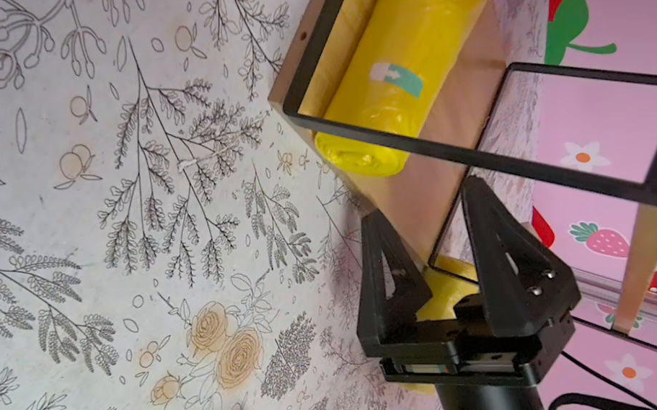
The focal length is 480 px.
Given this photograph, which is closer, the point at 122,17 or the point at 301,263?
the point at 122,17

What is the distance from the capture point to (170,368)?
0.236 m

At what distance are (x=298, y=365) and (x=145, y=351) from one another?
147mm

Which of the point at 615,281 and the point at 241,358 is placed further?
the point at 615,281

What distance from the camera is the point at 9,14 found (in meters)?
0.145

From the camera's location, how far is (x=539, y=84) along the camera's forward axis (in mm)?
668

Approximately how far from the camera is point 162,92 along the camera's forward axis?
0.651 ft

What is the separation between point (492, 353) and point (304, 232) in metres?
0.126

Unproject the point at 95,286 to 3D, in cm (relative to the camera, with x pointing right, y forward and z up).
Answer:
(-9.8, 18.9, -3.2)

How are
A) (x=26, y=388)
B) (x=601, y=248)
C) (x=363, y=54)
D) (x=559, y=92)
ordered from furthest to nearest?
(x=601, y=248), (x=559, y=92), (x=363, y=54), (x=26, y=388)

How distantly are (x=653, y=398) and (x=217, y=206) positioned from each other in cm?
83.6

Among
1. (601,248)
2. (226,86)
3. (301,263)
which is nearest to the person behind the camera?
(226,86)

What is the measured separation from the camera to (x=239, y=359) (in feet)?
0.927

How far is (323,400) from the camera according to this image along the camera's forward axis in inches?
15.34

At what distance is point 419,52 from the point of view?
27.0 centimetres

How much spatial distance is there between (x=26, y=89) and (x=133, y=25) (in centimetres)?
4.7

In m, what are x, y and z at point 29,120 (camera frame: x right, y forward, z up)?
(-0.102, 0.156, 0.027)

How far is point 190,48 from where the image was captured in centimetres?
20.5

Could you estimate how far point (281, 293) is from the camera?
0.302 m

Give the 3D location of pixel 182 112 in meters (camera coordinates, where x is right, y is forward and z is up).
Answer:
(-0.065, 0.209, 0.037)

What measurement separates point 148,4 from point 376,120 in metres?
0.125

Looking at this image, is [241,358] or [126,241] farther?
[241,358]

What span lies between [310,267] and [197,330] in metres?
0.097
